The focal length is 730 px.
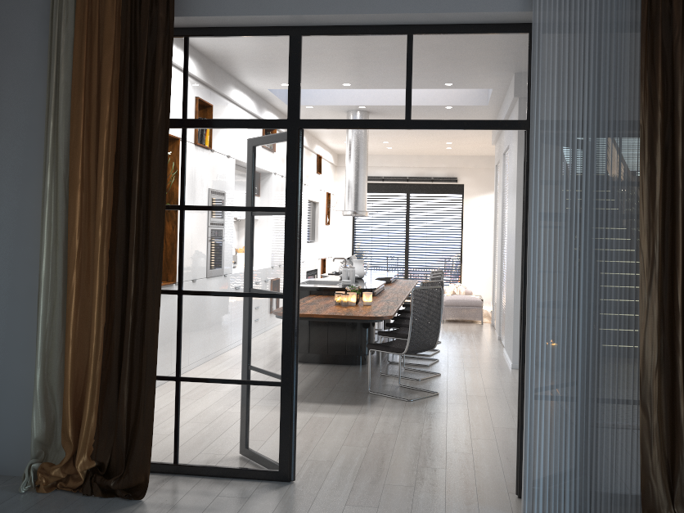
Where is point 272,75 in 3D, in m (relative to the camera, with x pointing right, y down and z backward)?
(-0.41, -1.08, -4.30)

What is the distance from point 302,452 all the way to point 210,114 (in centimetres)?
231

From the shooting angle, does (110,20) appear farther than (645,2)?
Yes

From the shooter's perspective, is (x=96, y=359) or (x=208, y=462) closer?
(x=96, y=359)

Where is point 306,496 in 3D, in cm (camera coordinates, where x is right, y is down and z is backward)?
(-20, 134, -412)

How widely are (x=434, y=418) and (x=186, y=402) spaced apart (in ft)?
7.52

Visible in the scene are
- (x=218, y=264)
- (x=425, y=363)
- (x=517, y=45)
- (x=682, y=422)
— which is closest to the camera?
(x=682, y=422)

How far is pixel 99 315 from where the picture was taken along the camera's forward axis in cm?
415

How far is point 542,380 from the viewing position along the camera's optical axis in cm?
385

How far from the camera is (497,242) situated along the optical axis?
11730 mm

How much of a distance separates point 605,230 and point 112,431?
115 inches

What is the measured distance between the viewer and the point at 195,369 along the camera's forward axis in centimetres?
442

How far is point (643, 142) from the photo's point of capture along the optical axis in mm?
3639

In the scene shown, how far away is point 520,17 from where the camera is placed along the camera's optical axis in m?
3.97

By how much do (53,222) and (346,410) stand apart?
2.96 m

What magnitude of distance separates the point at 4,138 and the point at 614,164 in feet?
11.4

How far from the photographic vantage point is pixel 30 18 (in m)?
4.28

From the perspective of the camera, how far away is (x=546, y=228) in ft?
12.6

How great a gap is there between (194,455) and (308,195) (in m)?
9.71

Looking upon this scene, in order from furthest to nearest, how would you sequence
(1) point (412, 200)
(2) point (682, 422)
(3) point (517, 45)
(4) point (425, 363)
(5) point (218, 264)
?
(1) point (412, 200), (4) point (425, 363), (5) point (218, 264), (3) point (517, 45), (2) point (682, 422)

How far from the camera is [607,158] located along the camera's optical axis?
12.5ft

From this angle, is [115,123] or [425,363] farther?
[425,363]

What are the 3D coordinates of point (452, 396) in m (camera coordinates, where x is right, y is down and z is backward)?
(1.03, 1.29, -6.74)
